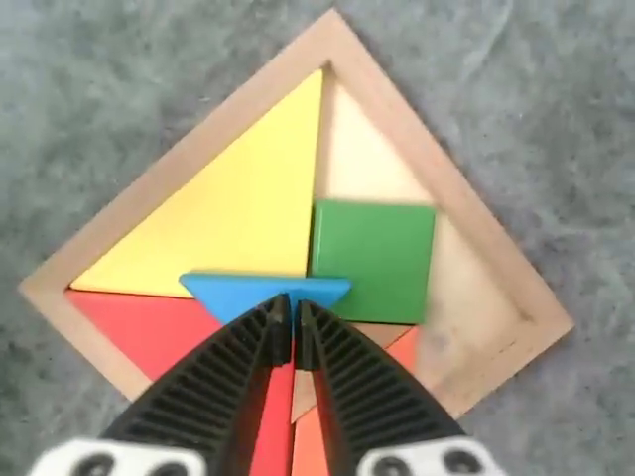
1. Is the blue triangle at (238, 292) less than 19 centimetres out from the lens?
Yes.
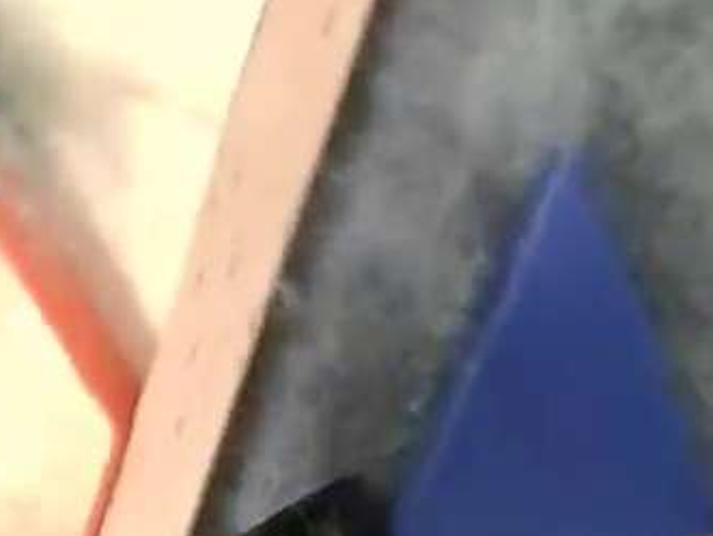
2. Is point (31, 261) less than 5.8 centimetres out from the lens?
No.
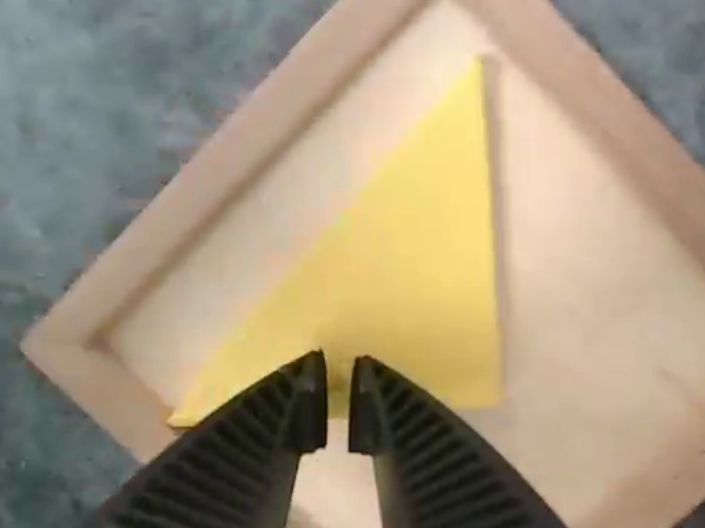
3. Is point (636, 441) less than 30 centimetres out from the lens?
Yes.
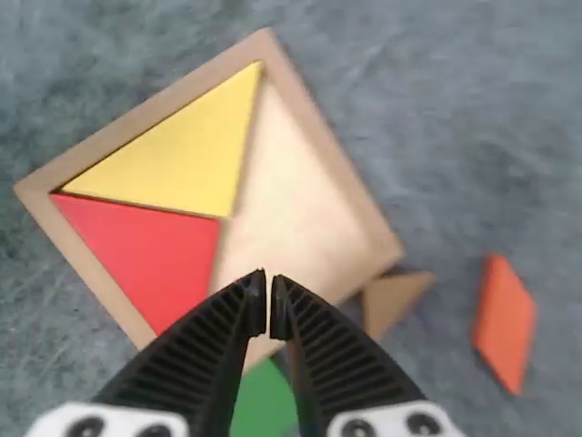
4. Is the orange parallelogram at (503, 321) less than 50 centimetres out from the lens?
Yes.
